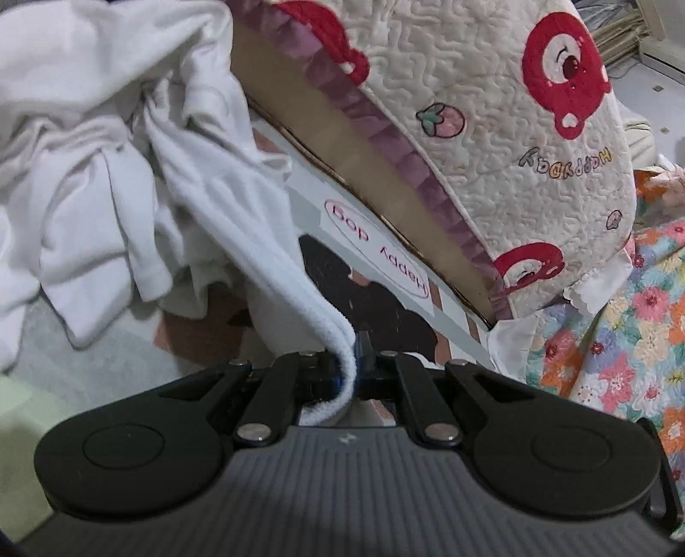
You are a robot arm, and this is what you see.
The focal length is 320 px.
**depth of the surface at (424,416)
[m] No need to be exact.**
~0.07 m

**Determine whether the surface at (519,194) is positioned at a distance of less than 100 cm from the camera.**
yes

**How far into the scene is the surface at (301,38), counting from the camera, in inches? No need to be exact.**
~13 in

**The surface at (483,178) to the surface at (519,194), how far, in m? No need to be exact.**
~0.10 m

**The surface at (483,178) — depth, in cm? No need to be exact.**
~52 cm

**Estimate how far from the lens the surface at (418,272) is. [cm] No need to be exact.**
~61 cm

